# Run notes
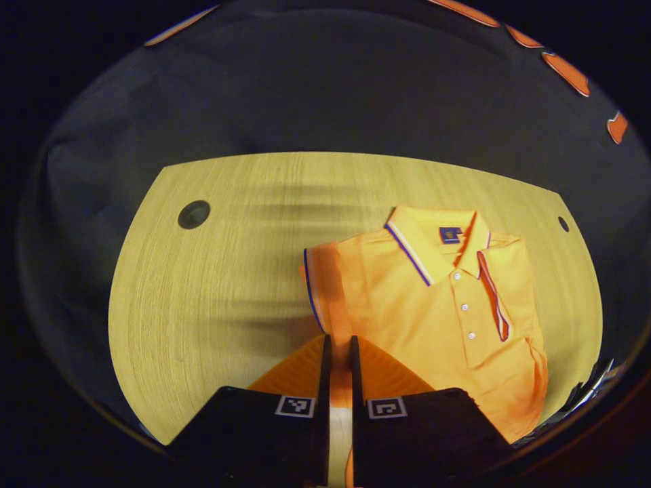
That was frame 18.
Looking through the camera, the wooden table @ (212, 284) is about 239 millimeters away.
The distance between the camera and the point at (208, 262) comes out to 252 millimeters.
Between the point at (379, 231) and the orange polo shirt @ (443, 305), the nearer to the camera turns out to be the orange polo shirt @ (443, 305).
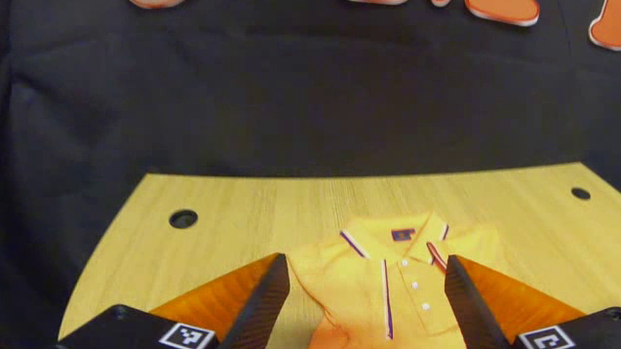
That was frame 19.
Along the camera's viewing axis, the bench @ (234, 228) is 493 millimeters out.
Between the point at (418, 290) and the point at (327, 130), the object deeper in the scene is the point at (327, 130).
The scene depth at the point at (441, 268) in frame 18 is 255 millimeters.
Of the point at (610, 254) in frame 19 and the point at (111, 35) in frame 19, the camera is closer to the point at (610, 254) in frame 19.
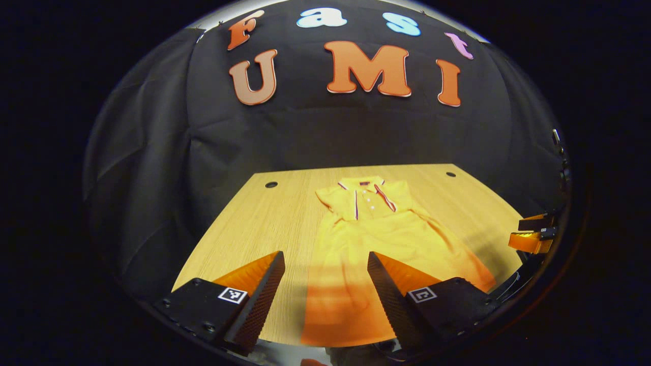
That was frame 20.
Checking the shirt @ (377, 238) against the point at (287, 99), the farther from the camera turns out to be the point at (287, 99).
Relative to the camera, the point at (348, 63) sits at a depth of 459 millimeters.
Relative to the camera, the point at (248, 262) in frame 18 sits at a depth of 256 millimeters.
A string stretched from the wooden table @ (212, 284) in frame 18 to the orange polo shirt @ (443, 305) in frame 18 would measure 288 millimeters.
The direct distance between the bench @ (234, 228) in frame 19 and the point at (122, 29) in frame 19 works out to 430 millimeters.
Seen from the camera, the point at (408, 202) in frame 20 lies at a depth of 388 millimeters.
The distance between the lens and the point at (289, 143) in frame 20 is 663 millimeters.
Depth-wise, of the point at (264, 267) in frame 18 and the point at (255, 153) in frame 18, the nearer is the point at (264, 267) in frame 18.
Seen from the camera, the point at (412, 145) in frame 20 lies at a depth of 645 millimeters.
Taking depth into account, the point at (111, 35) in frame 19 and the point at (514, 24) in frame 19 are 708 millimeters apart.
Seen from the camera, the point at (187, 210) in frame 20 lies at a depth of 583 millimeters.
